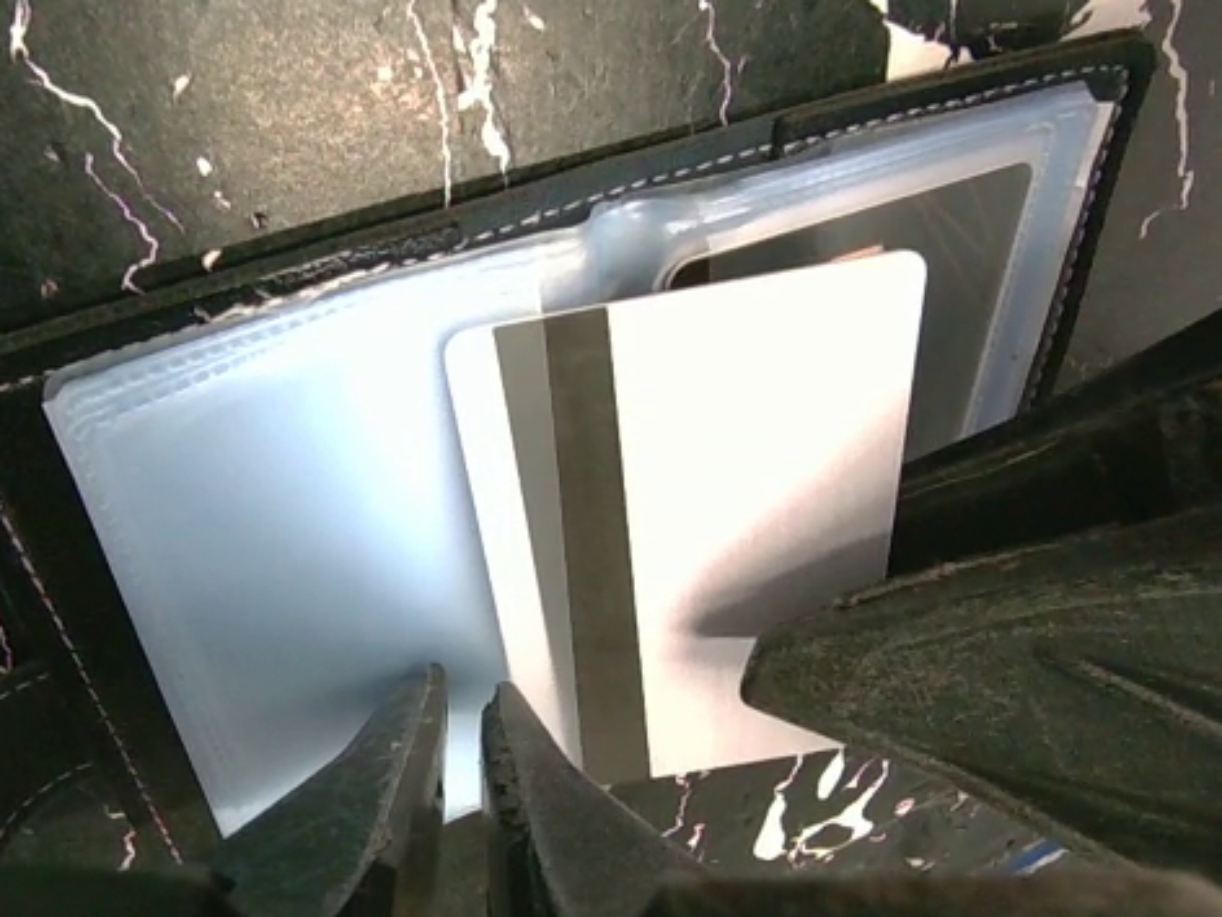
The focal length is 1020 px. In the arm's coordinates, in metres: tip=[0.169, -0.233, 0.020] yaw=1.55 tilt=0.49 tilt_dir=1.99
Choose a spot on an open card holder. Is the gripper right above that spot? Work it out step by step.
Open card holder: at (309, 483)
Spot straight below the gripper: (458, 695)
Error right in the image ≈ -0.018 m
Error up in the image ≈ 0.042 m
Image right, in the arm's axes = (cos(yaw), sin(yaw)) = (cos(1.55), sin(1.55)) = (0.021, 1.000)
Image up, in the arm's axes = (-sin(yaw), cos(yaw)) = (-1.000, 0.021)
Move = error right × image right + error up × image up = -0.018 × (0.021, 1.000) + 0.042 × (-1.000, 0.021) = (-0.042, -0.017) m
Target = tip + move = (0.169, -0.233) + (-0.042, -0.017) = (0.127, -0.250) m
Length of the move = √((-0.042)² + (-0.017)²) = 0.045 m
Lined up (within 0.02 m)? 0.045 ≥ 0.02, so no
